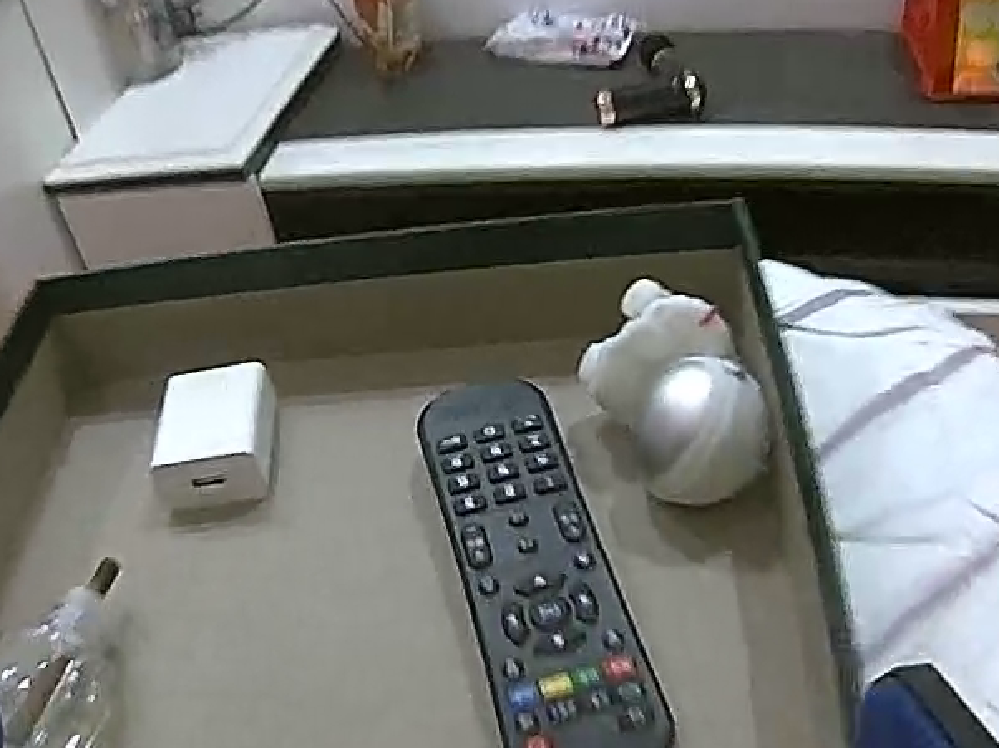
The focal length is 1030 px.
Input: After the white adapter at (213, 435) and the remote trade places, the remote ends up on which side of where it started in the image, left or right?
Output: left
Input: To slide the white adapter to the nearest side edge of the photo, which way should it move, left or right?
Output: left
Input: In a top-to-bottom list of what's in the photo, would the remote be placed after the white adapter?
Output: yes
